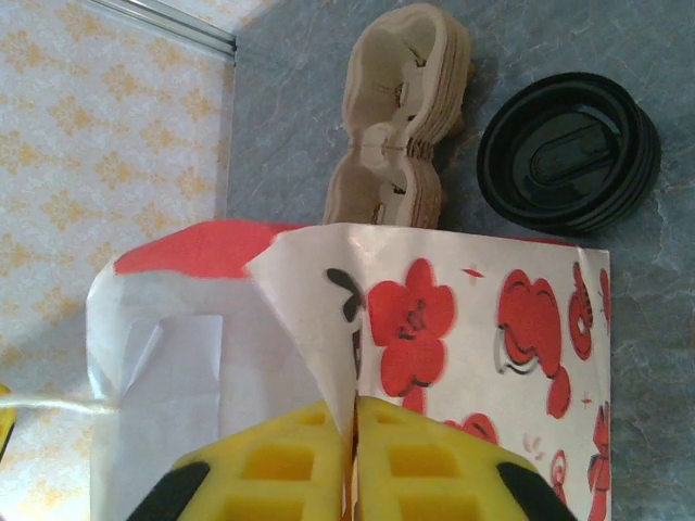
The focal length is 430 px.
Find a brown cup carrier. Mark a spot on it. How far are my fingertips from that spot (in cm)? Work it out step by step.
Where the fingertips would meet: pixel (353, 416), depth ≈ 9.3 cm
Brown cup carrier: pixel (408, 67), depth ≈ 36.7 cm
Forward = object depth − fingertip depth = 36.7 − 9.3 = 27.4 cm
Right of the fingertips ≈ 4.9 cm
Down from the fingertips ≈ -19.9 cm
Total distance = √(forward² + right² + down²) = √(27.4² + 4.9² + (-19.9)²) = 34.2 cm
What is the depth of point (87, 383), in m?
0.651
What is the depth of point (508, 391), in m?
0.147
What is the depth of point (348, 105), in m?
0.372
